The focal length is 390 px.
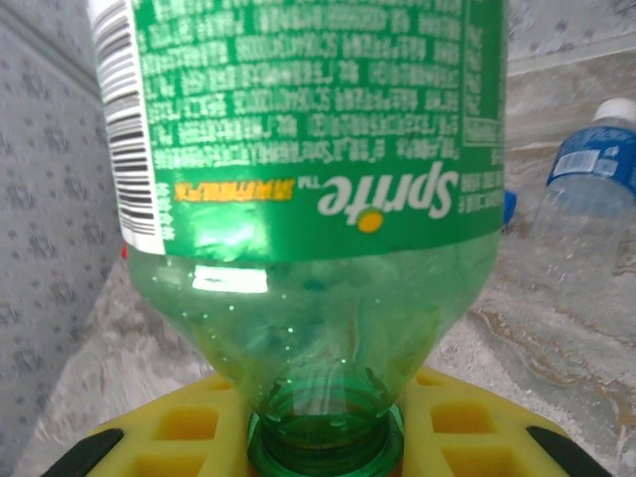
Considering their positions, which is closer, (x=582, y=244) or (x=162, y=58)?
(x=162, y=58)

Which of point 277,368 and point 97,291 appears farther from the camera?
point 97,291

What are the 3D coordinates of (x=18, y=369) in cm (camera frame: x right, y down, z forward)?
(-47.6, 20.6, 60.8)

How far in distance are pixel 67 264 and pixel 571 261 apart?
0.740 m

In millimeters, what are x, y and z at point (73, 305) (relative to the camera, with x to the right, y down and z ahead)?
(-435, 118, 679)

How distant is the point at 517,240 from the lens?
35.8 centimetres

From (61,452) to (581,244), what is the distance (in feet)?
2.222

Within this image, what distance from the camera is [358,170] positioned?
50mm

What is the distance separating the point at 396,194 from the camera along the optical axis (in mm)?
52

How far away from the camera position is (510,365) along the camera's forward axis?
314mm

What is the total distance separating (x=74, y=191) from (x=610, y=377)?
78.6 centimetres

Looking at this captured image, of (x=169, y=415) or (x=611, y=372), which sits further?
(x=611, y=372)

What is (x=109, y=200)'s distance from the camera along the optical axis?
2.418 ft

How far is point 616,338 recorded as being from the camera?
28.8 cm

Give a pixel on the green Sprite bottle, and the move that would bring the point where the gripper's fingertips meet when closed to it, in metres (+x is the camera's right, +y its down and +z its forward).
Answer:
(318,199), offset (-0.001, -0.040, -0.044)

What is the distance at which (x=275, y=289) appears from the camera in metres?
0.052

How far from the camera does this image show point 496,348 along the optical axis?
0.325m

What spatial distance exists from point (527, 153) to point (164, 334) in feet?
1.642
